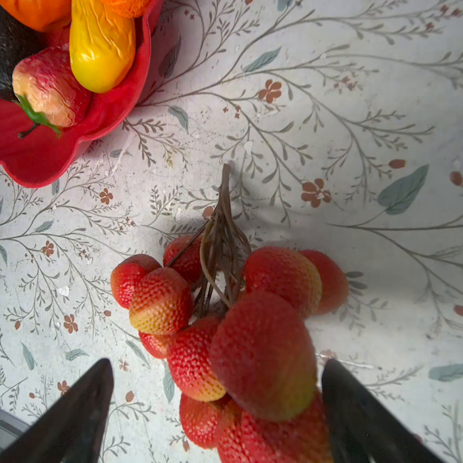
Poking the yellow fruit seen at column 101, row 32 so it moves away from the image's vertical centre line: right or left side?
right
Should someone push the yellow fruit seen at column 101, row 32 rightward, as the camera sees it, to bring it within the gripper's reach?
yes
